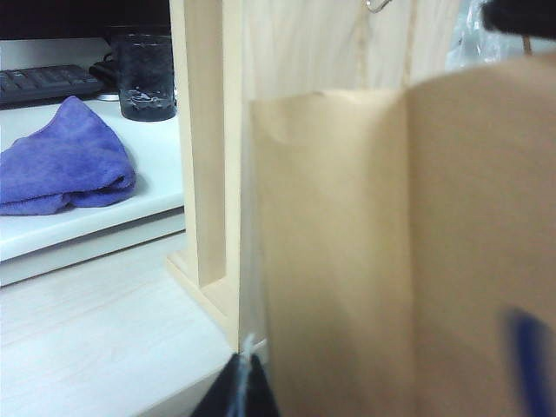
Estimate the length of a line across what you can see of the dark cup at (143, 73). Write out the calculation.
Real size ≈ 10.7 cm
Endpoints: (141, 34), (147, 121)
Apparent size = √((147 - 141)² + (121 - 34)²) = 87 px
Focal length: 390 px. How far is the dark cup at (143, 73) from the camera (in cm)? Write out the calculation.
Depth = focal length · real size / apparent size = 390 · 10.7 / 87 = 48.0 cm
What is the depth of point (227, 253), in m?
0.266
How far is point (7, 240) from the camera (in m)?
0.296
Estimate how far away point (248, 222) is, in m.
0.247
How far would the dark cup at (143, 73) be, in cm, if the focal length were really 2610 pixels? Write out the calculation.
Depth = focal length · real size / apparent size = 2610 · 10.7 / 87 = 321.0 cm
